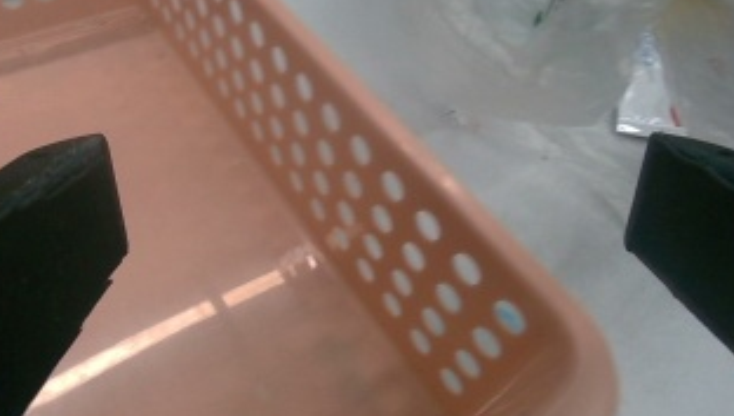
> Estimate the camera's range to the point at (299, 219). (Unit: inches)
8.1in
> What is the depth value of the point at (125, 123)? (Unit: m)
0.227m
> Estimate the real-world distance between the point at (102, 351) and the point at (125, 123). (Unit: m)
0.105m
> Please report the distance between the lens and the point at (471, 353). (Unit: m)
0.143m
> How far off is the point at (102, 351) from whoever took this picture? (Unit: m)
0.171m
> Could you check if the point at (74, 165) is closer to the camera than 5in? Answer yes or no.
Yes
